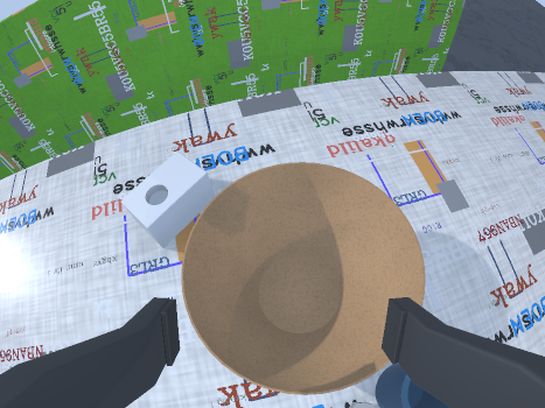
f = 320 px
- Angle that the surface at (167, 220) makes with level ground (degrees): 90
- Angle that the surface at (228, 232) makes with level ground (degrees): 58
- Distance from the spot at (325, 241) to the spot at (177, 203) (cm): 11.2
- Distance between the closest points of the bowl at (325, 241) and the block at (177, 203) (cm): 4.3
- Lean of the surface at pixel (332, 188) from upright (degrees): 28
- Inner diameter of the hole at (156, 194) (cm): 1.9
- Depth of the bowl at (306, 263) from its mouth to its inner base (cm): 6.1
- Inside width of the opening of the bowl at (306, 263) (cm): 13.7
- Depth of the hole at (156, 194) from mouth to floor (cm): 0.8
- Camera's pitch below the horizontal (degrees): 59
